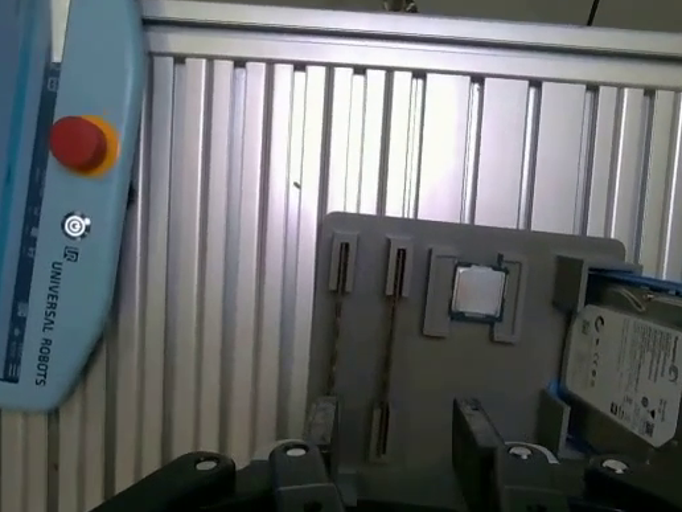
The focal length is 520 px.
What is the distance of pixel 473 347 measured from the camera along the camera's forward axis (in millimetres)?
351

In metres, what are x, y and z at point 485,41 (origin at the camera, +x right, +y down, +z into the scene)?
(0.096, -0.142, 0.346)

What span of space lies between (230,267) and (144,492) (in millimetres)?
269

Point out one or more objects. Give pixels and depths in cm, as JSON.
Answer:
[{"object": "pale blue teach pendant", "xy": [27, 184], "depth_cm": 32.7}, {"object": "square processor chip", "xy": [476, 290], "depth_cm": 33.8}, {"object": "silver hard drive", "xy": [648, 369], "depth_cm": 25.6}, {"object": "ram", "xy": [390, 349], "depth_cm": 34.8}, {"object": "grey holder tray", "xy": [516, 244], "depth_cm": 34.7}]

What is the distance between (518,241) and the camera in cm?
34.7

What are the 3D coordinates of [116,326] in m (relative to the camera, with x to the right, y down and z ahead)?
(-0.154, 0.048, 0.361)

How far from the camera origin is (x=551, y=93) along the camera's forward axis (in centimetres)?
34.9

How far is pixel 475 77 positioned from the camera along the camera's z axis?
35.1cm

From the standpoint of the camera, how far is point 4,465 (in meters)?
0.37

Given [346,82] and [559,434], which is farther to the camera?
[346,82]

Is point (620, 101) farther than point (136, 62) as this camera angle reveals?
Yes

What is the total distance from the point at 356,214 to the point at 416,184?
47mm

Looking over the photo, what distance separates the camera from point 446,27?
34.4cm

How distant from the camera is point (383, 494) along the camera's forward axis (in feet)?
1.17

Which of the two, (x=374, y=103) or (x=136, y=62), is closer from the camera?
(x=136, y=62)

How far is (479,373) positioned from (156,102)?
0.28 metres

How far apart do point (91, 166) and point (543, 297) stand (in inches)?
11.74

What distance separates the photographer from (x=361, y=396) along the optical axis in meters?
0.35
